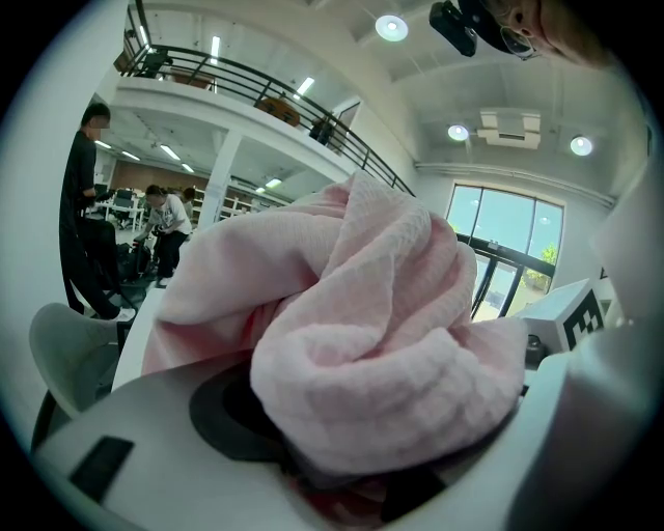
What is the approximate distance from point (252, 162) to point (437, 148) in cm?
598.3

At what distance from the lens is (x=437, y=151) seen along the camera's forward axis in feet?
13.548

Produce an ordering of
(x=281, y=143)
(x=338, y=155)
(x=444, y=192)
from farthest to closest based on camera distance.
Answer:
(x=444, y=192)
(x=338, y=155)
(x=281, y=143)

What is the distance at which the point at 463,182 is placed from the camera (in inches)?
147.57

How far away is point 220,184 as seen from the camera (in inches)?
75.76

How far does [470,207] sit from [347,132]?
4.234 metres

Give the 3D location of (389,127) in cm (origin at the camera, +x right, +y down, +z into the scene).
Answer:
(171.6, -399.8, 343.7)

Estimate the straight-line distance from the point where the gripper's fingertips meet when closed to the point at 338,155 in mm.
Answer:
3785

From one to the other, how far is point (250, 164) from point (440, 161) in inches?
232.49

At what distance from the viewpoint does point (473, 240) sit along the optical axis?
3594mm

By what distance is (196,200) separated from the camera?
5.181 m

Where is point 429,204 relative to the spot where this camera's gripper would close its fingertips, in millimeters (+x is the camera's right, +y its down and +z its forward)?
(3268, -2084, 4353)

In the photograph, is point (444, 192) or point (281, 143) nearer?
point (281, 143)

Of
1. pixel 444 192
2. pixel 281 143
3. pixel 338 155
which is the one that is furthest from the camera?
pixel 444 192

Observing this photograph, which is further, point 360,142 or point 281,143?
point 360,142

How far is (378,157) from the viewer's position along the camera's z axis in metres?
3.469

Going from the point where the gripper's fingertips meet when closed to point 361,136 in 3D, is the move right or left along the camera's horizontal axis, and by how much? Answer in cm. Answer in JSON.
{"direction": "right", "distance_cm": 78.8}

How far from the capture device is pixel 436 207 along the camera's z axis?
4298 millimetres

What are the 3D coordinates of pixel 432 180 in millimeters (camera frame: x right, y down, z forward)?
(3496, -2918, 4393)

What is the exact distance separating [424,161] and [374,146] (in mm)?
2514

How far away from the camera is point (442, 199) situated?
163.98 inches

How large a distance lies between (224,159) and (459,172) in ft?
19.812

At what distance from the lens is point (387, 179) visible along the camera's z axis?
3994 millimetres

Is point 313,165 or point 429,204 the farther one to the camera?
point 429,204

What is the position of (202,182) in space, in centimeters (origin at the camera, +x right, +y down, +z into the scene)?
(-536.2, -357.3, 506.3)

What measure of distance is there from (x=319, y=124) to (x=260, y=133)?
1314 mm
